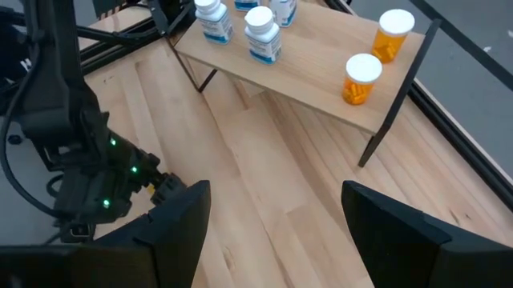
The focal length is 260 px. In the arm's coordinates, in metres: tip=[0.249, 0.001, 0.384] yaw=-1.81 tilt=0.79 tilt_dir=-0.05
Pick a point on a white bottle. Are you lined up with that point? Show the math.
White bottle: pixel (262, 29)
Where the gripper would land if lowered vertically: (301, 243)
Gap right in the image ≈ -0.032 m
Gap up in the image ≈ 0.280 m
Image right, in the arm's axes = (cos(yaw), sin(yaw)) = (cos(-1.81), sin(-1.81)) = (-0.237, -0.972)
Image up, in the arm's axes = (-sin(yaw), cos(yaw)) = (0.972, -0.237)
Move = gap right × image right + gap up × image up = -0.032 × (-0.237, -0.972) + 0.280 × (0.972, -0.237) = (0.280, -0.035) m
New position = tip + move = (0.249, 0.001) + (0.280, -0.035) = (0.529, -0.034) m
Distance to move = √(0.280² + (-0.035)²) = 0.282 m
Lined up (within 0.02 m)? 0.282 ≥ 0.02, so no
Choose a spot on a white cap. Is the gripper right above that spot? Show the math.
White cap: pixel (364, 67)
Where the gripper would land if lowered vertically: (301, 243)
Gap right in the image ≈ 0.099 m
Gap up in the image ≈ 0.203 m
Image right, in the arm's axes = (cos(yaw), sin(yaw)) = (cos(-1.81), sin(-1.81)) = (-0.237, -0.972)
Image up, in the arm's axes = (-sin(yaw), cos(yaw)) = (0.972, -0.237)
Move = gap right × image right + gap up × image up = 0.099 × (-0.237, -0.972) + 0.203 × (0.972, -0.237) = (0.174, -0.144) m
New position = tip + move = (0.249, 0.001) + (0.174, -0.144) = (0.423, -0.143) m
Distance to move = √(0.174² + (-0.144)²) = 0.226 m
Lined up (within 0.02 m)? 0.226 ≥ 0.02, so no
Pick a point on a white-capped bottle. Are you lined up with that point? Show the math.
White-capped bottle: pixel (285, 15)
Where the gripper would land if lowered vertically: (301, 243)
Gap right in the image ≈ 0.000 m
Gap up in the image ≈ 0.357 m
Image right, in the arm's axes = (cos(yaw), sin(yaw)) = (cos(-1.81), sin(-1.81)) = (-0.237, -0.972)
Image up, in the arm's axes = (-sin(yaw), cos(yaw)) = (0.972, -0.237)
Move = gap right × image right + gap up × image up = 0.000 × (-0.237, -0.972) + 0.357 × (0.972, -0.237) = (0.347, -0.085) m
New position = tip + move = (0.249, 0.001) + (0.347, -0.085) = (0.596, -0.084) m
Distance to move = √(0.347² + (-0.085)²) = 0.357 m
Lined up (within 0.02 m)? 0.357 ≥ 0.02, so no
